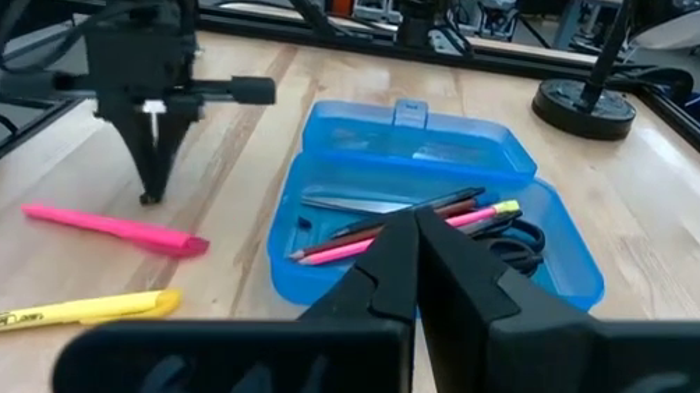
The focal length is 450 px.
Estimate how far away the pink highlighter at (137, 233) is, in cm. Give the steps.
Actual size ≈ 13.7 cm
Opposite edges: (23, 205), (204, 250)
Size in the image = √((204 - 23)² + (250 - 205)²) = 187 px
Depth = focal length × actual size / size in the image = 450 × 13.7 / 187 = 33.0 cm
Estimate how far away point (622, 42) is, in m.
0.544
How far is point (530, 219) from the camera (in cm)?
37.4
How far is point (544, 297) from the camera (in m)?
0.063
